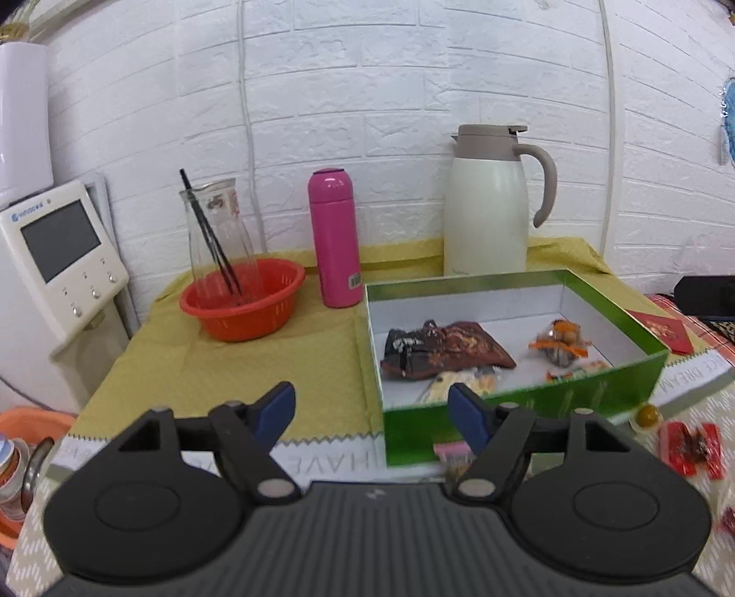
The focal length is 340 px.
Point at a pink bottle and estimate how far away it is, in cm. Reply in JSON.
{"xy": [330, 185], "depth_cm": 43.3}
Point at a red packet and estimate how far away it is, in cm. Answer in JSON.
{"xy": [669, 330], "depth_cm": 37.1}
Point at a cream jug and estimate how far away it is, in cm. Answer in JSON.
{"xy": [486, 208], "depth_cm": 44.1}
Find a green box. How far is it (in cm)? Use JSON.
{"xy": [514, 305], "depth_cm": 43.4}
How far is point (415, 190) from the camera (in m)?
0.54
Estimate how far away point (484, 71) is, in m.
0.45
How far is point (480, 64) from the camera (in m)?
0.44
